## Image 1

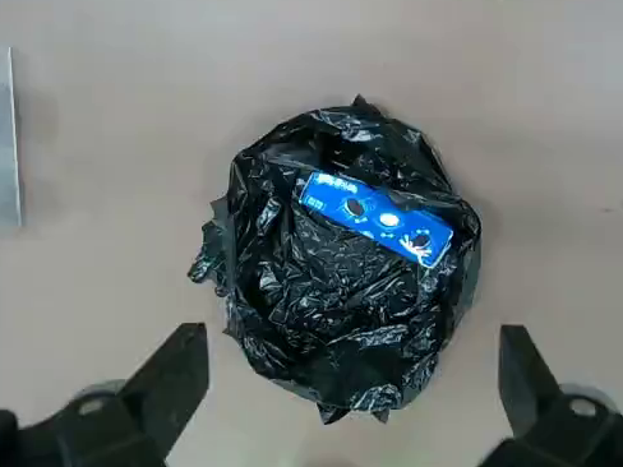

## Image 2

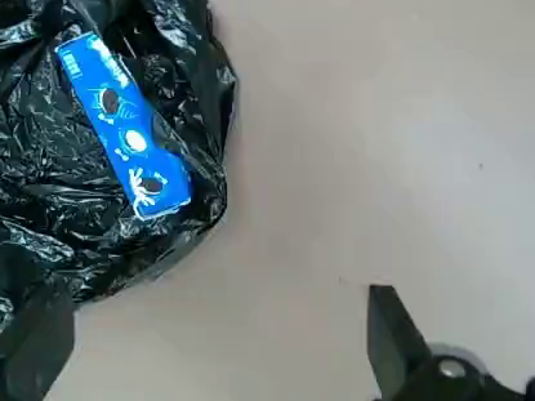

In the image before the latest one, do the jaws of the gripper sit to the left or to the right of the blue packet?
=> Left
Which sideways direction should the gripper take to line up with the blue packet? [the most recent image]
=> Left
